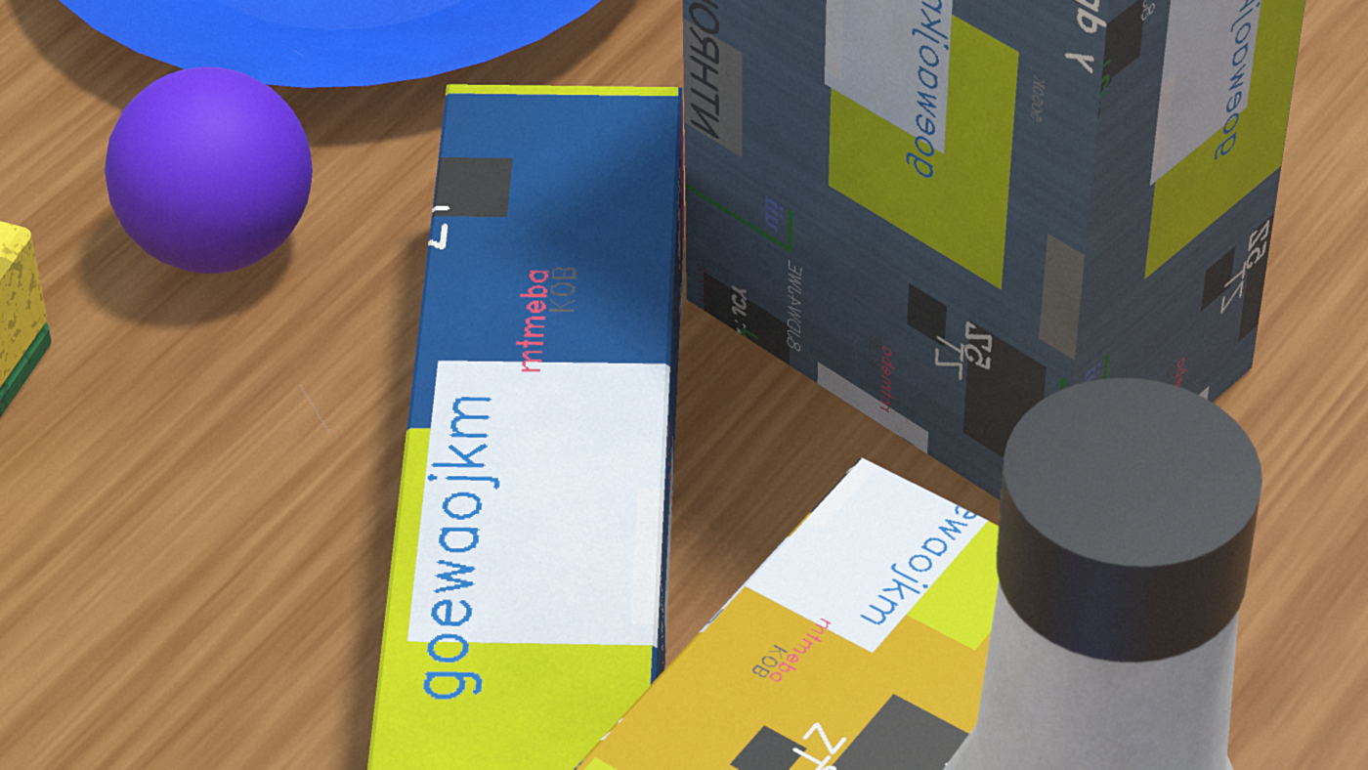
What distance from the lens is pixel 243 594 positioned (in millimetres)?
711

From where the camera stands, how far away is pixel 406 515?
0.67 m

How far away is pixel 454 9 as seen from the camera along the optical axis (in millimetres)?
828

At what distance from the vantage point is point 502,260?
0.72m

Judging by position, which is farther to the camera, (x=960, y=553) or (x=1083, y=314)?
(x=1083, y=314)

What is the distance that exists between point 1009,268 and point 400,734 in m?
0.15

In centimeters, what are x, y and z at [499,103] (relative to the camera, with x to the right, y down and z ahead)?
(-3.9, -5.9, 75.3)

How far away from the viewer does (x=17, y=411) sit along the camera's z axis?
0.75 m

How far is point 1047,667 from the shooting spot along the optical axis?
42.5 centimetres

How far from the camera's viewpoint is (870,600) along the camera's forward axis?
60.4 centimetres

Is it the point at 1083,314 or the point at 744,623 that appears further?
the point at 1083,314

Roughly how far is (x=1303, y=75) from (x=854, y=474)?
0.24 metres

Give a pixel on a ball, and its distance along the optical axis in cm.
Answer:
[208, 170], 74.4 cm

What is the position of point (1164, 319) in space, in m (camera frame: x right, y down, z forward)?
(0.094, -0.013, 0.705)

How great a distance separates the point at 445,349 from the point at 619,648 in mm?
84

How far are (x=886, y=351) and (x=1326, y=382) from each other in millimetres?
97

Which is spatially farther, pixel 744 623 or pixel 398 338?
pixel 398 338

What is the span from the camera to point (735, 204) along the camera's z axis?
0.73m
